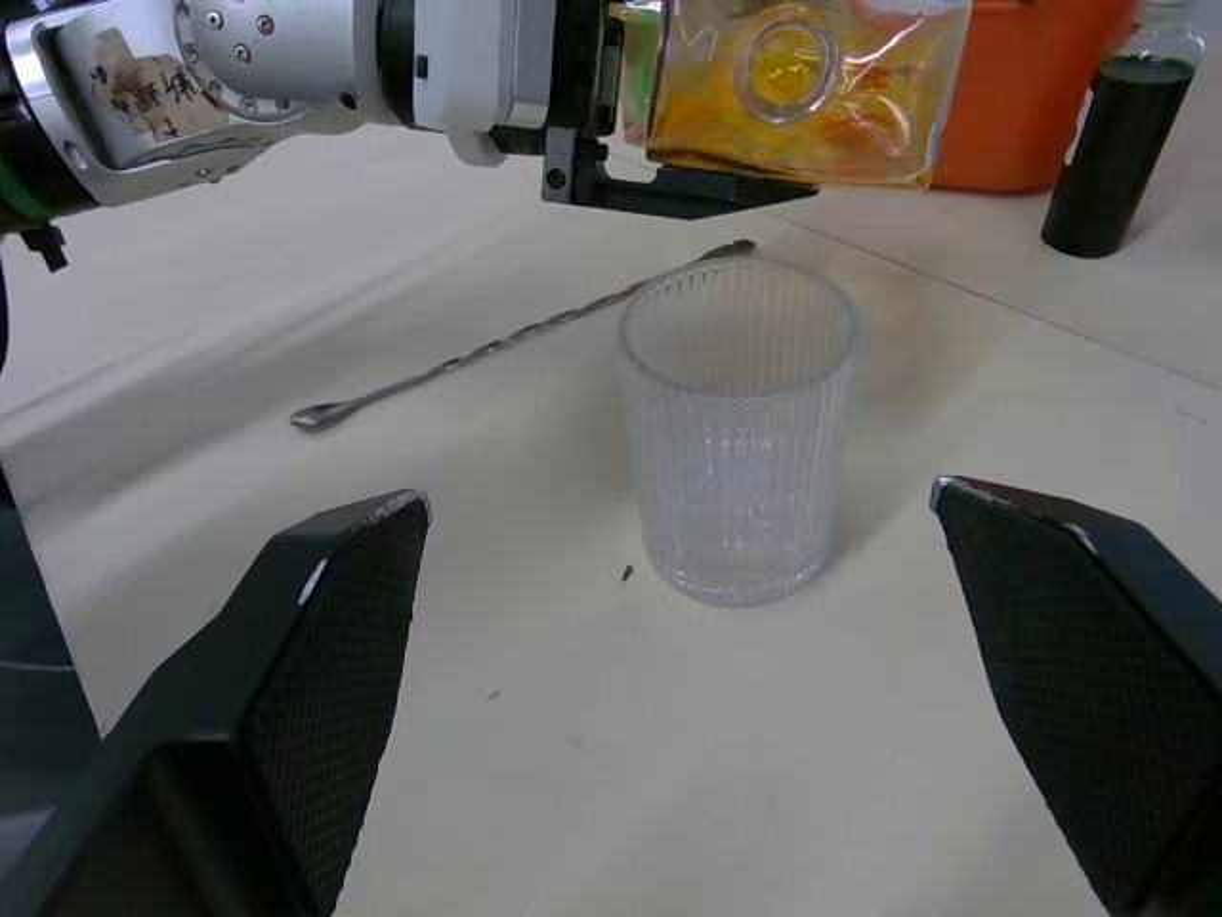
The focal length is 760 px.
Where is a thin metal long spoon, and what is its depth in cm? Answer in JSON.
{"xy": [316, 419], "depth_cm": 33.8}
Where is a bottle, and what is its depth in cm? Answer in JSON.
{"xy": [1138, 86], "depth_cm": 31.7}
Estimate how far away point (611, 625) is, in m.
0.251
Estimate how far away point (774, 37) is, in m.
0.184
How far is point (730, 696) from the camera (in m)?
0.228
